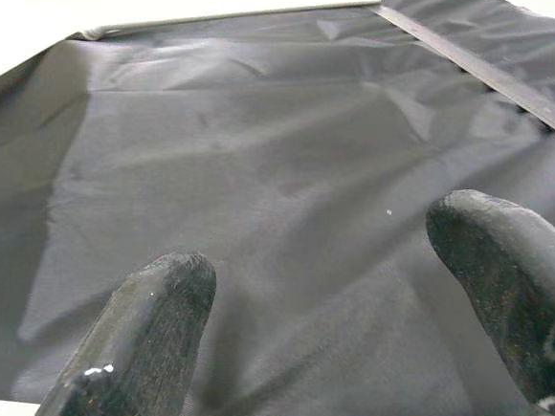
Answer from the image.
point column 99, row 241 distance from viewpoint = 7.4 in
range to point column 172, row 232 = 7.6 in
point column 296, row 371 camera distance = 5.5 in
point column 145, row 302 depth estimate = 2.8 in
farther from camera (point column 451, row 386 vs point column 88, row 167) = Point column 88, row 167
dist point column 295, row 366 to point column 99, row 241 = 4.4 in
